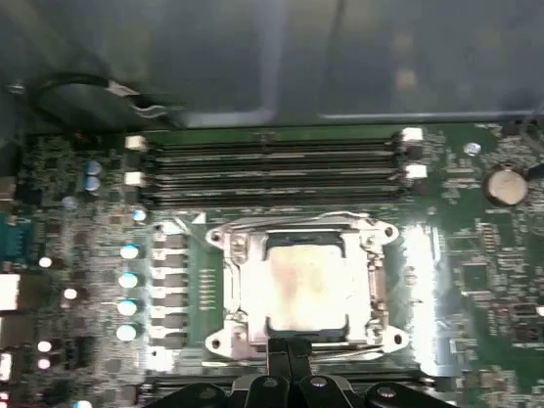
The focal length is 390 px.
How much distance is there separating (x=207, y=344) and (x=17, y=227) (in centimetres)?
12.1

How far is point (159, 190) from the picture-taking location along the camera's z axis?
21.3 centimetres

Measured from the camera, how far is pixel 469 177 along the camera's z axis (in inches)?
8.66

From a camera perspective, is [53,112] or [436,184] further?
[436,184]

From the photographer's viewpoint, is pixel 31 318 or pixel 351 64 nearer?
pixel 351 64

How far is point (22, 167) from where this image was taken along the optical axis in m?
0.22

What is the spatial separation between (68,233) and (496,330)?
23.6cm

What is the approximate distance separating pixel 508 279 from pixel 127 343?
0.20m

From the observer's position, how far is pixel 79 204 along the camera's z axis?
214mm

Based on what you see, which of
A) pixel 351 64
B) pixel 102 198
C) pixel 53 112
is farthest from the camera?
pixel 102 198

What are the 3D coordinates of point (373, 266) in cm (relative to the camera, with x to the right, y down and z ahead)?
(5.3, 3.3, 20.4)

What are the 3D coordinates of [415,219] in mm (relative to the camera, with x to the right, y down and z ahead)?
(79, 9, 215)

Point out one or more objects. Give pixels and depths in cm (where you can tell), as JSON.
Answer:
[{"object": "thin wire lever", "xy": [335, 214]}, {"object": "grey cpu cover", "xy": [256, 292], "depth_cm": 20.0}]

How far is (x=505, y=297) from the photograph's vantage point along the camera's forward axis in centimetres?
20.7

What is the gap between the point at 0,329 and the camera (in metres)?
0.17

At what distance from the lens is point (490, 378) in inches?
7.81

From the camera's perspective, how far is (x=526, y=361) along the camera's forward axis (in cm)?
20.1

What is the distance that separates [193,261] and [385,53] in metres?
0.14
